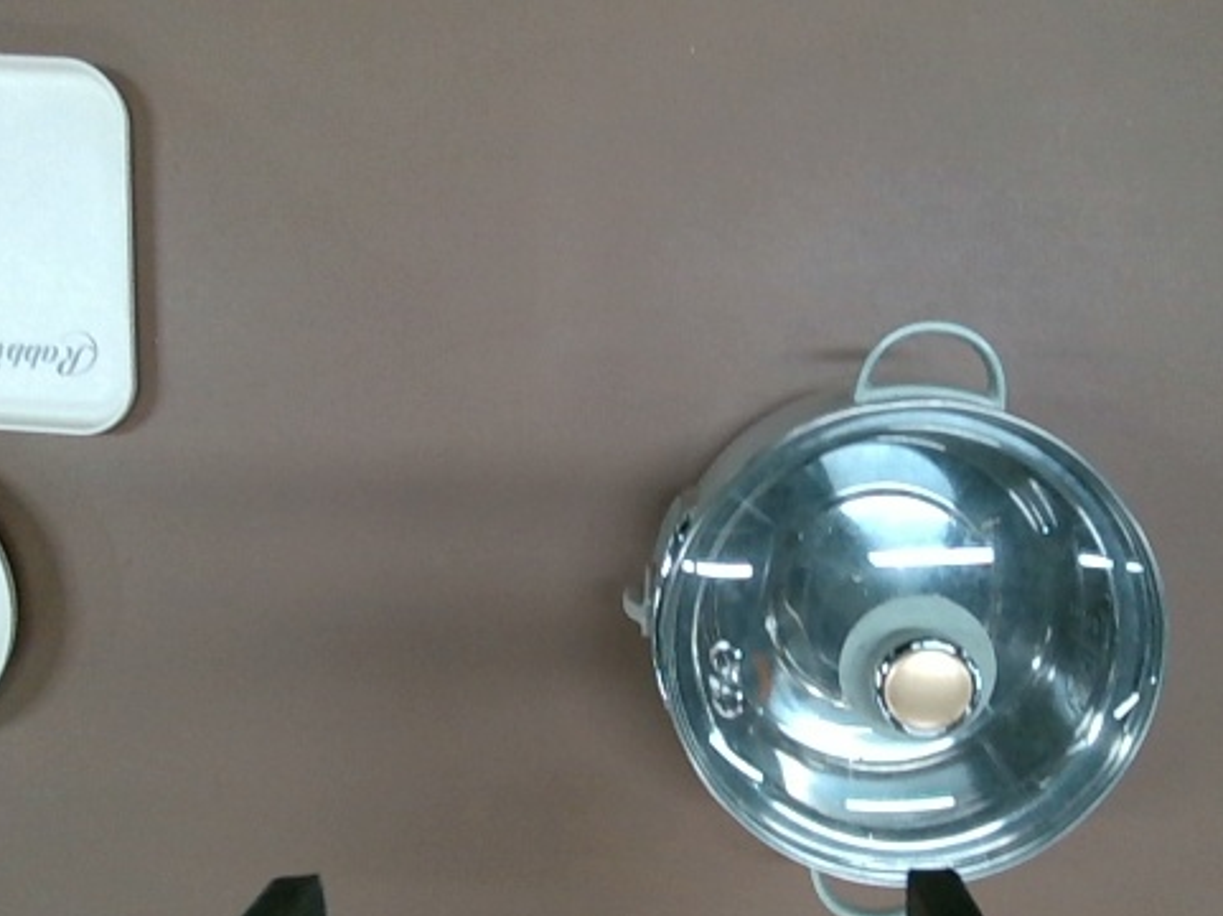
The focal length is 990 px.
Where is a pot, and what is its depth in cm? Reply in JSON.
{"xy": [911, 670], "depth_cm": 42.4}
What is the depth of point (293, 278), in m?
0.595
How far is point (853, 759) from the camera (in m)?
0.551
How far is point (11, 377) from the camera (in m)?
0.613
